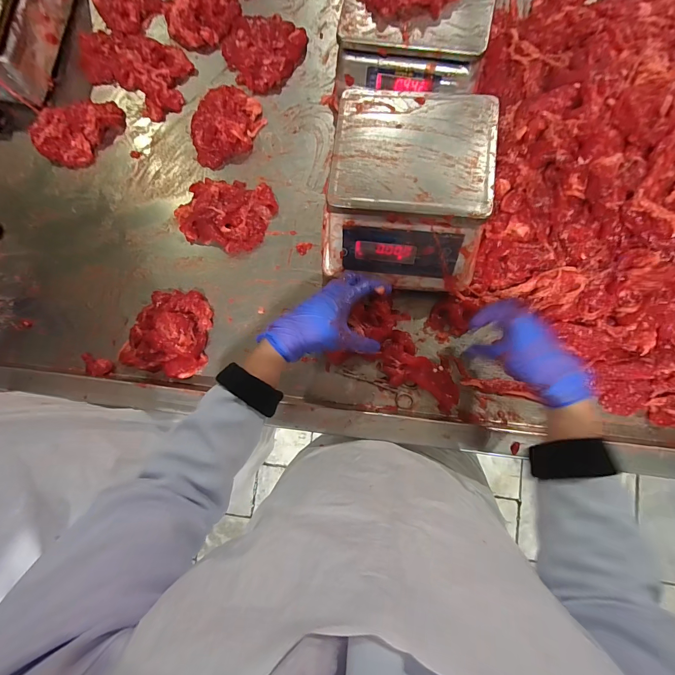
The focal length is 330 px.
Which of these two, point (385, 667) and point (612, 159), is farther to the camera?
point (612, 159)

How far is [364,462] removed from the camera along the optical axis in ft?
1.279

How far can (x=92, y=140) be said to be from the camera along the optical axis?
63.1 centimetres

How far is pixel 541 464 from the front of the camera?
1.198ft

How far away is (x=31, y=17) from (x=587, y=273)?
41.21 inches

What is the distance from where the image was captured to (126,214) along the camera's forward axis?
0.615m

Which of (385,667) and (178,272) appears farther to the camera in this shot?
(178,272)

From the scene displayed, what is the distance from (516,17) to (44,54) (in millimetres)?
875

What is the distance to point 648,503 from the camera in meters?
1.197

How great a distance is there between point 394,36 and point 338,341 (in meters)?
0.465

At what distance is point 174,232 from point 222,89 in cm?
26.6

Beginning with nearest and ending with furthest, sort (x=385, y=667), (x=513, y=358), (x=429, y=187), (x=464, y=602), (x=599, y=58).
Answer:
1. (x=385, y=667)
2. (x=464, y=602)
3. (x=513, y=358)
4. (x=429, y=187)
5. (x=599, y=58)

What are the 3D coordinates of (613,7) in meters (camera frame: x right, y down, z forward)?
(0.438, -0.523, 0.531)

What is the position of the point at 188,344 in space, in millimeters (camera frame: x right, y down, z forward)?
(-239, 12, 537)

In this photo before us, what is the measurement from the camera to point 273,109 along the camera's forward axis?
62.7cm

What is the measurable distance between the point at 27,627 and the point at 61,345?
1.786ft

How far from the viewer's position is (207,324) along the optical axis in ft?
1.846

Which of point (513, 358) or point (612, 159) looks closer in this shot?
point (513, 358)

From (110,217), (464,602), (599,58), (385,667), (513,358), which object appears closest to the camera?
(385,667)

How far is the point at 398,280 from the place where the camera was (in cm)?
51.3

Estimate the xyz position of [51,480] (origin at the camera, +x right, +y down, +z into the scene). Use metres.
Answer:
(-0.315, 0.157, 0.368)

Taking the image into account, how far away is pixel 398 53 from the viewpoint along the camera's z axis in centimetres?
51.0

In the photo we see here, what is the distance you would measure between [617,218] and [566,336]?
0.170 meters
